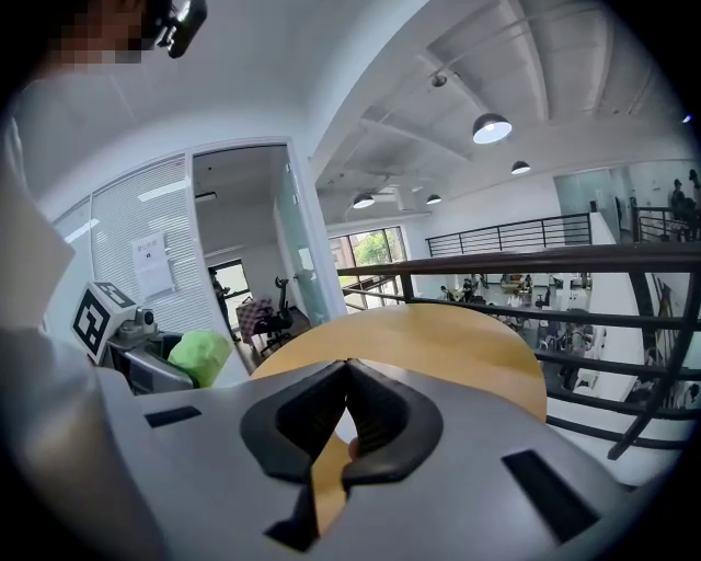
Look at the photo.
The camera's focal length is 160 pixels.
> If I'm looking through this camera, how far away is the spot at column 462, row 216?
515.0 cm
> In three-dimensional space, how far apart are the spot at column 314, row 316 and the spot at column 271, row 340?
107.6 cm
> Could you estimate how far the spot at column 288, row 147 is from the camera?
132.6 cm
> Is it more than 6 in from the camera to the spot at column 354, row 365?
no
